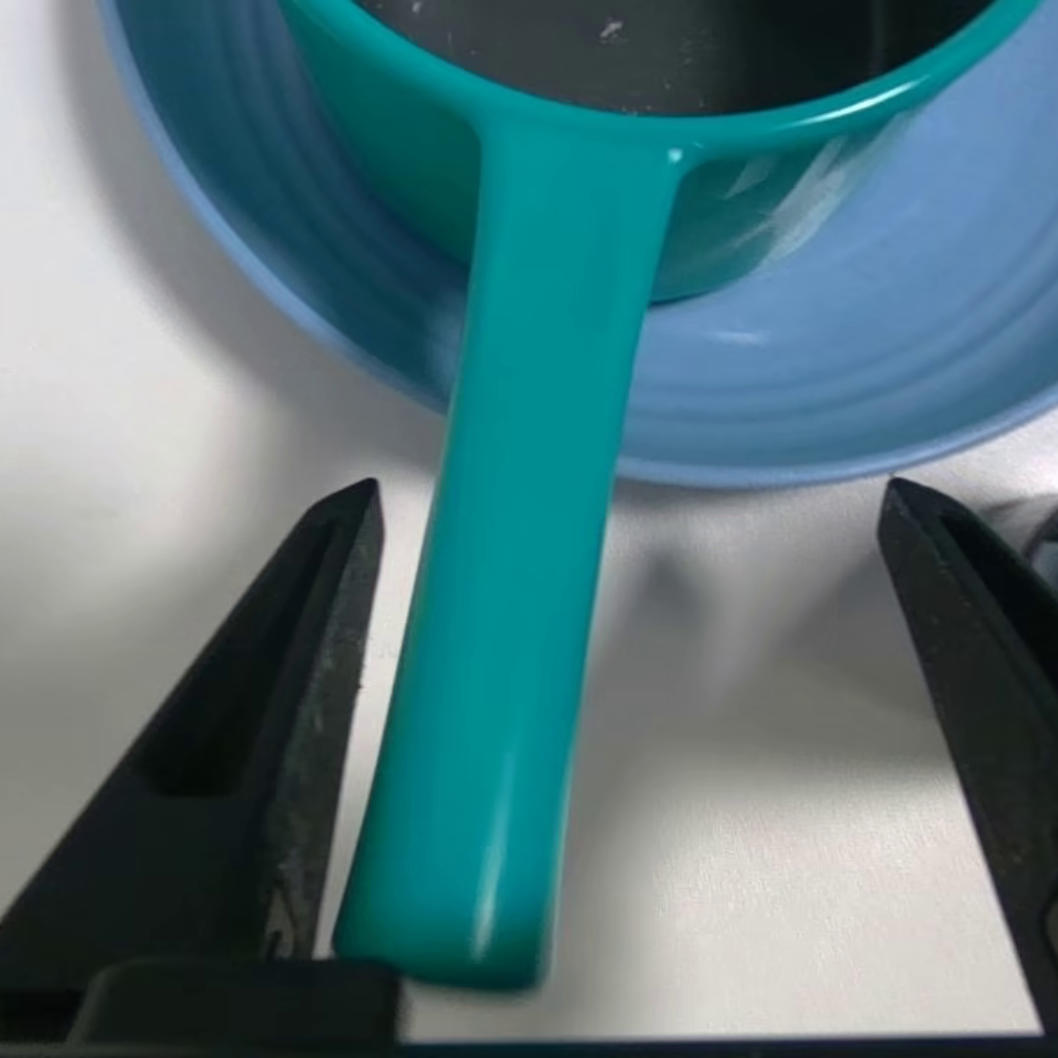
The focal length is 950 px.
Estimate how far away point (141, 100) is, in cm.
14.4
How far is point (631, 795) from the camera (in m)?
0.16
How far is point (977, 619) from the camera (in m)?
0.10
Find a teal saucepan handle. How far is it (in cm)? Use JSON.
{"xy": [450, 898], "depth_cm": 8.1}
